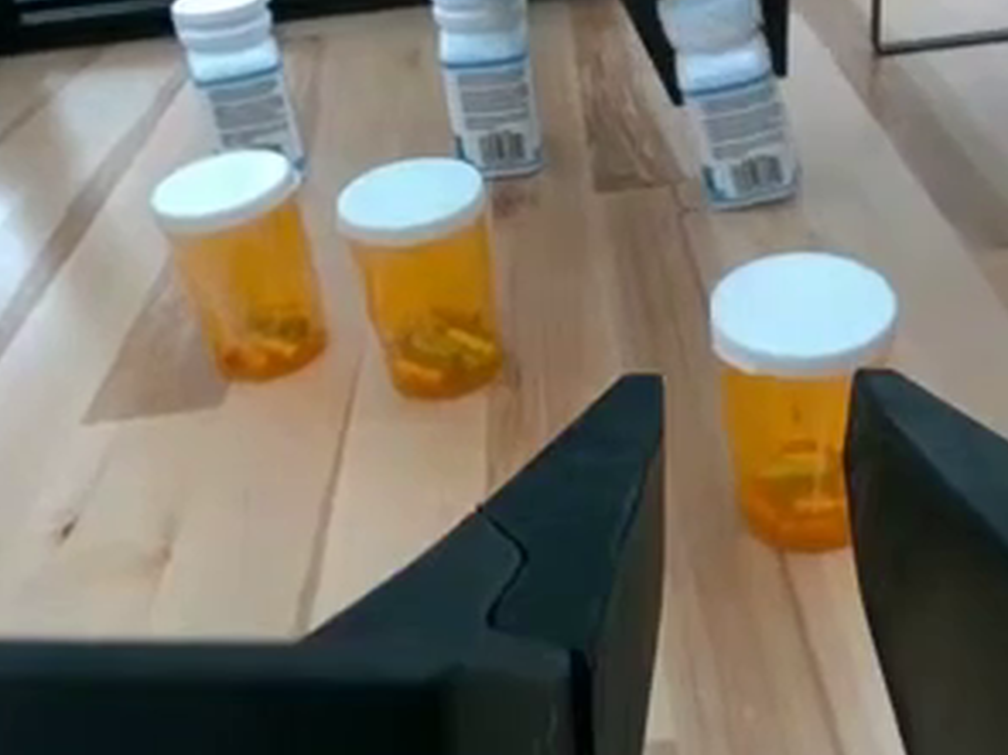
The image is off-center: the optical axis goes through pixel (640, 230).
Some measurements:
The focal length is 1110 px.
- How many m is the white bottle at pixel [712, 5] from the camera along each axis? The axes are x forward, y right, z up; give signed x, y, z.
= (0.418, 0.021, 0.086)
